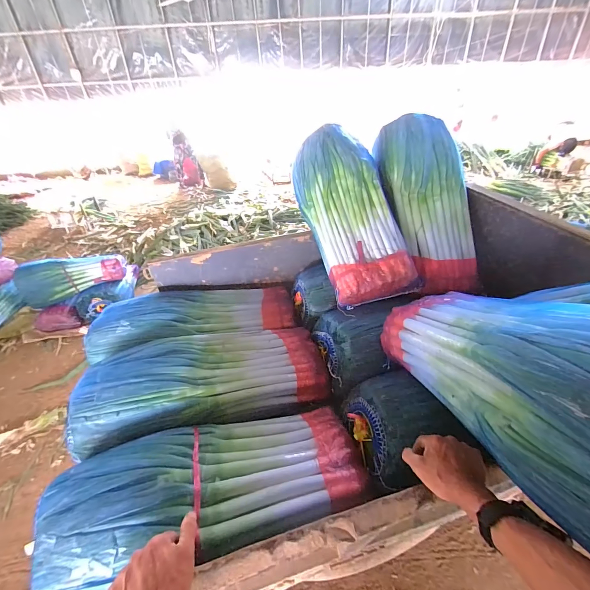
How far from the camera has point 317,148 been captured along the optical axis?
1033 millimetres

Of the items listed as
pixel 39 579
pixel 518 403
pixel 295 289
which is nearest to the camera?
pixel 518 403

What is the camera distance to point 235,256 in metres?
1.126

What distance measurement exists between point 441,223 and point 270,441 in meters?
0.854

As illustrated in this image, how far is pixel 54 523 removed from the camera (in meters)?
0.543

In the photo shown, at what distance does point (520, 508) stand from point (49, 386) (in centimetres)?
226.1

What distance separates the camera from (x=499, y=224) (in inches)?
39.87

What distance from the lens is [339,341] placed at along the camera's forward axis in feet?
2.826

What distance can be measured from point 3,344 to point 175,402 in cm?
208.9

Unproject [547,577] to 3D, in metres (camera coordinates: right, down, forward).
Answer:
(0.249, 0.280, 0.295)

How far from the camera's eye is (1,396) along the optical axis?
5.791 ft

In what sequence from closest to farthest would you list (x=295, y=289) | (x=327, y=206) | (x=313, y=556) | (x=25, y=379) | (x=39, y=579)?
(x=39, y=579)
(x=313, y=556)
(x=327, y=206)
(x=295, y=289)
(x=25, y=379)

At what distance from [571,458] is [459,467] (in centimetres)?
17.0

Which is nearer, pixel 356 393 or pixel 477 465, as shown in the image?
pixel 477 465

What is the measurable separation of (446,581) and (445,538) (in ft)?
0.417

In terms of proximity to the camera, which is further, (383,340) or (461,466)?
(383,340)

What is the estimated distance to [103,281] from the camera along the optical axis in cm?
212.9

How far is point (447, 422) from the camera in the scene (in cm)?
57.3

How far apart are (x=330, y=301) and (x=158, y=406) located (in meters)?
0.603

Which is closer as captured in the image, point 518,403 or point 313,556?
point 518,403

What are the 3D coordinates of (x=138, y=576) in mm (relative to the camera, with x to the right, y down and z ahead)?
(-202, 363, 385)

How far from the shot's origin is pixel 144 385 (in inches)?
29.27

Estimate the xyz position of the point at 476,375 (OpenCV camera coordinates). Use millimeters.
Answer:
(286, 126, 470)
